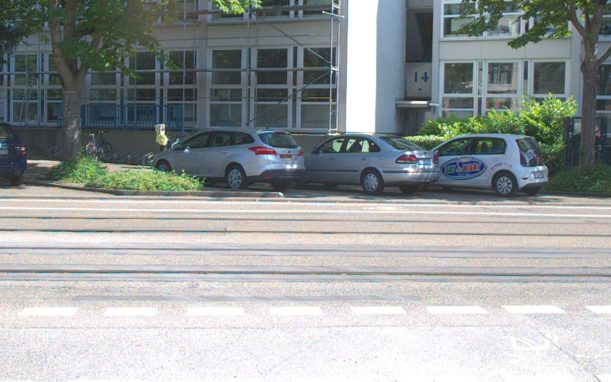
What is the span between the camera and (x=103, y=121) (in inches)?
1192

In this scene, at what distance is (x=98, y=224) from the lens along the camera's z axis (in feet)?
38.1

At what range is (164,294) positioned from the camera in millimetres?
7149

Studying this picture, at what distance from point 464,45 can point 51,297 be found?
26.8 metres

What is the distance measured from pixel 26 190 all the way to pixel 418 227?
982 cm

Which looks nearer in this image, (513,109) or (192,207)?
(192,207)

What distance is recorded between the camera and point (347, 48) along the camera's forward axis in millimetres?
26066

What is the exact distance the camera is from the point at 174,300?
694cm

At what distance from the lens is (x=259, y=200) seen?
1656 cm

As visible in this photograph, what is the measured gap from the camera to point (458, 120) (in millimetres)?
29377

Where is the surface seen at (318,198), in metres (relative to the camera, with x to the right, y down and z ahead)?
(0.30, 0.14, 16.76)

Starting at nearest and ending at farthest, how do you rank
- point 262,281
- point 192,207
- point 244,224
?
point 262,281 < point 244,224 < point 192,207

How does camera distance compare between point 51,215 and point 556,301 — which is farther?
point 51,215

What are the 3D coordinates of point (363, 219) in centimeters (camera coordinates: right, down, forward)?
(98, 46, 1282)

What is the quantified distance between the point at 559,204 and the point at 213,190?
25.5ft

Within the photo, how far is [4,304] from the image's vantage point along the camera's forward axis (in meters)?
6.80

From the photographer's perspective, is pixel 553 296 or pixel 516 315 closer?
pixel 516 315

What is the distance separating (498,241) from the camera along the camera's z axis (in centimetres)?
1060

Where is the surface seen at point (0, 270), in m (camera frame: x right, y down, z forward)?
(-3.16, 0.78, 7.87)

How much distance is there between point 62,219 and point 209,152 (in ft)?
22.2

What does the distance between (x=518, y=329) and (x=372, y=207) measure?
894cm

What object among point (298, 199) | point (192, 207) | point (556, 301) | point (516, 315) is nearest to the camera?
point (516, 315)

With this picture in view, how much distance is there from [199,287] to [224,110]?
2122cm
